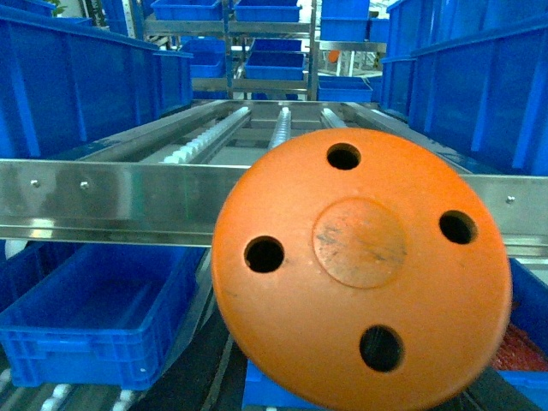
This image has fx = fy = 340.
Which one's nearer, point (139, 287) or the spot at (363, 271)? the spot at (363, 271)
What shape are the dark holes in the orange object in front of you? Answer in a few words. Round
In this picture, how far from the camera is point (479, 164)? 45.6 cm
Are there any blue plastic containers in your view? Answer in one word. Yes
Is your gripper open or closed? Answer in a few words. Can't tell from this view
